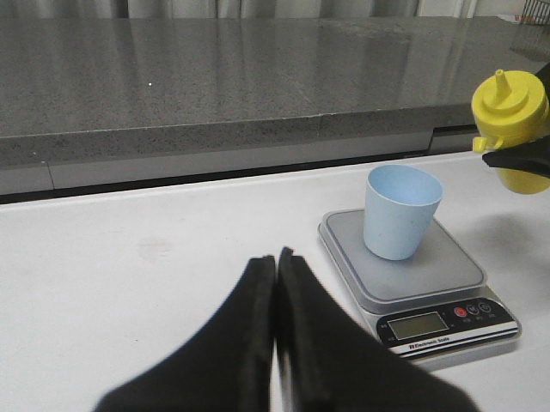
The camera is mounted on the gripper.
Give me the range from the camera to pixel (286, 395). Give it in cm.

9.1 cm or so.

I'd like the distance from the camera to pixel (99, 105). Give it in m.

Looks like 0.596 m.

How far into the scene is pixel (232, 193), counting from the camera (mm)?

Approximately 603 mm.

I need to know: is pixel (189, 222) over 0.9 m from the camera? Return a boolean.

False

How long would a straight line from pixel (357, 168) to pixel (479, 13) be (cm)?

I get 94.0 cm.

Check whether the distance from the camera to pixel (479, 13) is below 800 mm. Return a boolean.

False

